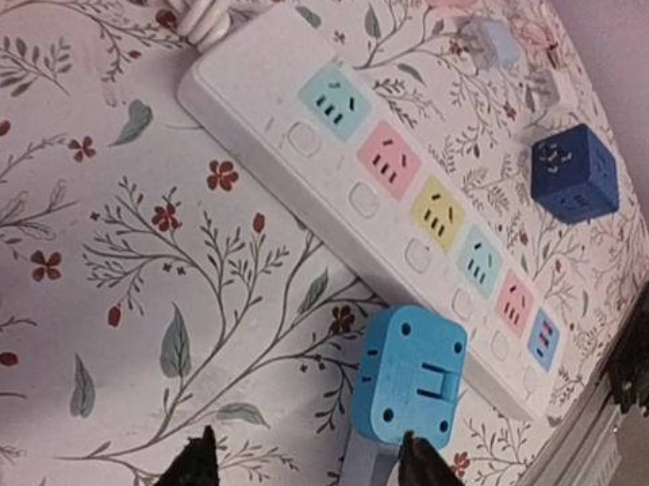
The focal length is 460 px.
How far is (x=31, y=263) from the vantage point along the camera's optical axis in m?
0.163

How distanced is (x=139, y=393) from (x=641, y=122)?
67.8 centimetres

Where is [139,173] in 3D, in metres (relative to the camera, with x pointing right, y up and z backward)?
(-0.083, 0.031, -0.196)

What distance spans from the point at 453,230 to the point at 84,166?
194 mm

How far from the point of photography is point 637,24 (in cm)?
47.8

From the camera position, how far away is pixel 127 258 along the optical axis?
186 millimetres

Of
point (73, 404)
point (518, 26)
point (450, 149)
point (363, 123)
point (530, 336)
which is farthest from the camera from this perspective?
point (518, 26)

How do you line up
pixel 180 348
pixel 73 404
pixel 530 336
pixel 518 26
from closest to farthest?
pixel 73 404
pixel 180 348
pixel 530 336
pixel 518 26

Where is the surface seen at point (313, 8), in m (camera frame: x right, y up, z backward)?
(-0.007, 0.152, -0.273)

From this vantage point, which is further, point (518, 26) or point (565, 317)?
point (518, 26)

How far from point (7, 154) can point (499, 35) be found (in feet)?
1.205

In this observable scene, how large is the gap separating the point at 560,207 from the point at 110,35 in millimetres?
358

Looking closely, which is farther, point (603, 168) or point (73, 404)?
point (603, 168)

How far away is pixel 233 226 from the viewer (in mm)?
216

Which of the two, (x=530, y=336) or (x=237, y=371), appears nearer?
(x=237, y=371)

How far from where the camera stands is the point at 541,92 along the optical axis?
1.332ft

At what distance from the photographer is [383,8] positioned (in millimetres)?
311

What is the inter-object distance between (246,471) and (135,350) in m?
0.077

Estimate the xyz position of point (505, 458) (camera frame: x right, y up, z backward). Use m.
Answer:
(0.130, -0.155, -0.290)

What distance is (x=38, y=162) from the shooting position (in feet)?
0.560

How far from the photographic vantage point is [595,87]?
0.561 meters

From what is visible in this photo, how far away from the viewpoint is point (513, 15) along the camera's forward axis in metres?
0.431

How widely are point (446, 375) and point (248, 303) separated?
10.2 centimetres
